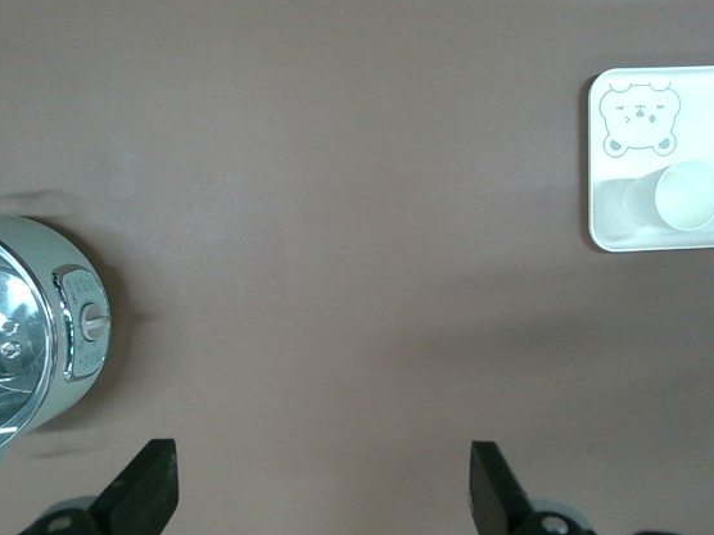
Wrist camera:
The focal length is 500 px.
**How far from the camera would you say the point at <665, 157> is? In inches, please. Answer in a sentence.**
From the lens, the point at <665, 157> is about 24.5 in away.

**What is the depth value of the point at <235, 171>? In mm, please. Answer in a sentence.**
The point at <235, 171> appears at a camera distance of 601 mm.

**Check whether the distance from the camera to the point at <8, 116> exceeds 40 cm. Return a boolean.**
true

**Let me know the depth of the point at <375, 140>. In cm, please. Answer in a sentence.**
The distance between the lens and the point at <375, 140> is 60.6 cm.

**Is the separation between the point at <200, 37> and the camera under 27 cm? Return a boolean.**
false

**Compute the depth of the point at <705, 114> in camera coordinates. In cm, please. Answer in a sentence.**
The camera sees the point at <705, 114> at a depth of 62.1 cm.

